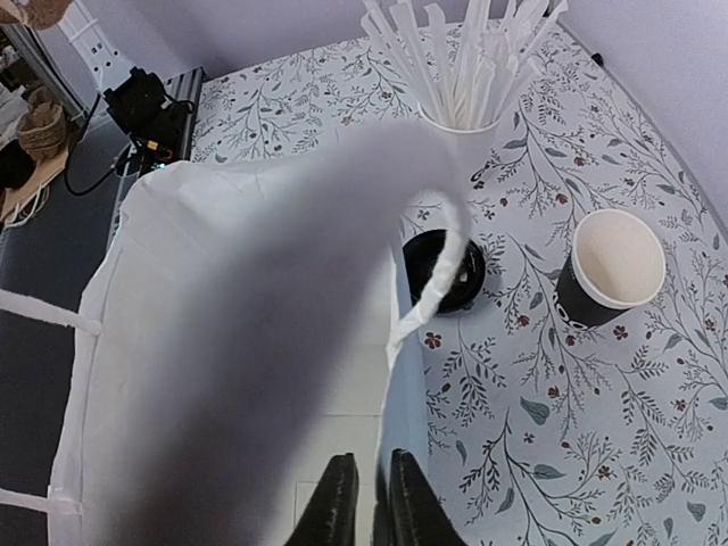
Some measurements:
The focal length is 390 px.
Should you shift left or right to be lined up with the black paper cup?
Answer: right
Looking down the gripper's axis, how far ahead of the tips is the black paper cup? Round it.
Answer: ~0.21m
